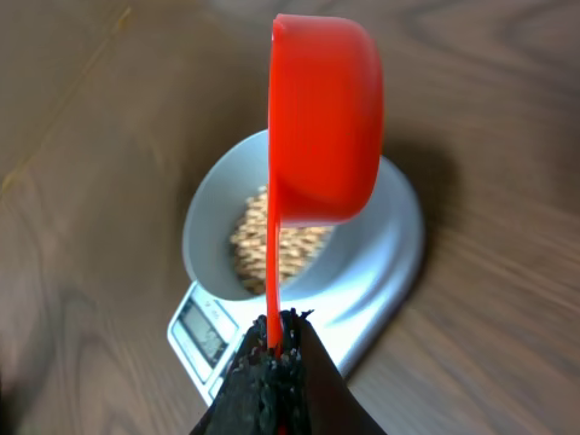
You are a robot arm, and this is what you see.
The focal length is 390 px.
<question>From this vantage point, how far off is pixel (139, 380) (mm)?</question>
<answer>359 millimeters</answer>
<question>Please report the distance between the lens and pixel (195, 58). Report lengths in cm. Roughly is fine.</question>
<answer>56 centimeters</answer>
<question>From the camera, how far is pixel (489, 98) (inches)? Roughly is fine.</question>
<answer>11 inches</answer>
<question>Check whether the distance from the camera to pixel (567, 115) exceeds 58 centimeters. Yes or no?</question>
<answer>no</answer>
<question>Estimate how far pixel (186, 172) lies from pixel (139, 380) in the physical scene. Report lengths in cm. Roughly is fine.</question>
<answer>23 centimeters</answer>
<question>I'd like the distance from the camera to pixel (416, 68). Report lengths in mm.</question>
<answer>326 millimeters</answer>
